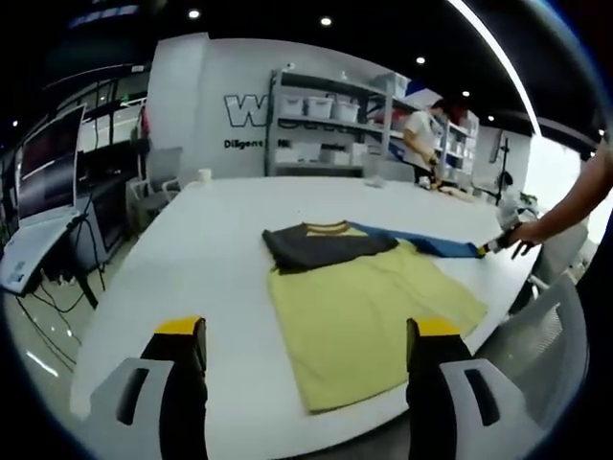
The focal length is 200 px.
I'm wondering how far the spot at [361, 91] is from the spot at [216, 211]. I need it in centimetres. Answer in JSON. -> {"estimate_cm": 269.1}
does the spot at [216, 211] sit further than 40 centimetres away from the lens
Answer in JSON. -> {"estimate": true}
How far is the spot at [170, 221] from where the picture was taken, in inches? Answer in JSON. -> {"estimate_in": 19.9}
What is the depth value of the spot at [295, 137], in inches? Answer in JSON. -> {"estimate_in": 104.5}
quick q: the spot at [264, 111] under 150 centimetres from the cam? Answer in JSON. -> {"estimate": false}
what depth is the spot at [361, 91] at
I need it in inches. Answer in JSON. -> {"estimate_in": 90.1}
